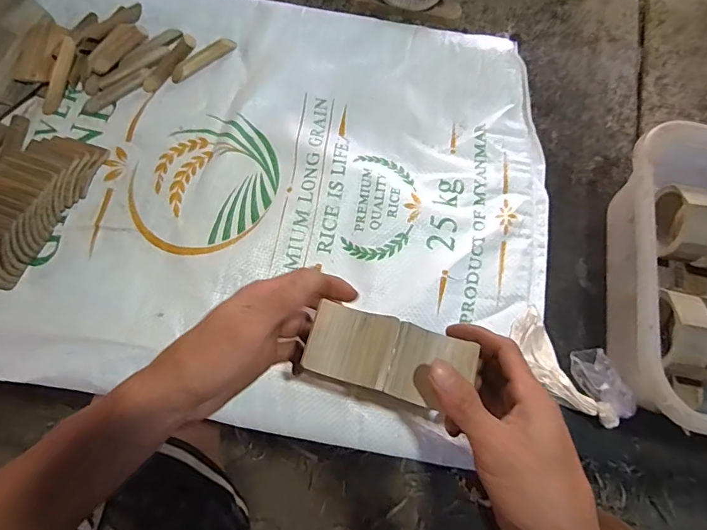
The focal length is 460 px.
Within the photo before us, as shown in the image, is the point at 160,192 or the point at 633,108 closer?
the point at 160,192

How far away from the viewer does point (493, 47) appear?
47.0 cm

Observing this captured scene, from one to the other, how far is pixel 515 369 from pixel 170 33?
485mm

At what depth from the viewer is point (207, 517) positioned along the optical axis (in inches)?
18.18

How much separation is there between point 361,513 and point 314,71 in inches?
31.68

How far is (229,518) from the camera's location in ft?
1.60

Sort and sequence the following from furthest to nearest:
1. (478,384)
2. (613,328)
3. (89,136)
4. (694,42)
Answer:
(694,42), (89,136), (613,328), (478,384)

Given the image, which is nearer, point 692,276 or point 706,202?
point 706,202

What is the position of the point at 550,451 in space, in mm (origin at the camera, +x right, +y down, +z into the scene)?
(117, 110, 284)

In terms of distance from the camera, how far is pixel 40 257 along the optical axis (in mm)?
422

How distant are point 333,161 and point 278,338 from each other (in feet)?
0.60

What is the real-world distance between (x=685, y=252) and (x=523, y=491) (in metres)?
0.26

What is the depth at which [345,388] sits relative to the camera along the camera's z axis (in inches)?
15.53

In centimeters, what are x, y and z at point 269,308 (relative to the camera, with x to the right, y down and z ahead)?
(-5.4, 2.7, 29.4)

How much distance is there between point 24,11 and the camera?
1.554 ft

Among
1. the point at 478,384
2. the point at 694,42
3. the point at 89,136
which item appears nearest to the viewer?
the point at 478,384

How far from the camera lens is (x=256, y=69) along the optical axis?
490mm

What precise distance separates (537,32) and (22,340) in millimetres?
625

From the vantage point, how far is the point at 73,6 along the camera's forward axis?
19.59 inches

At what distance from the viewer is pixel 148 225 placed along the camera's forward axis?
434 mm

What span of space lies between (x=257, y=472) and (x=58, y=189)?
0.69 meters

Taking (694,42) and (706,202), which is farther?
(694,42)

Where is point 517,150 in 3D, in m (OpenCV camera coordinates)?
(0.165, -0.117, 0.463)
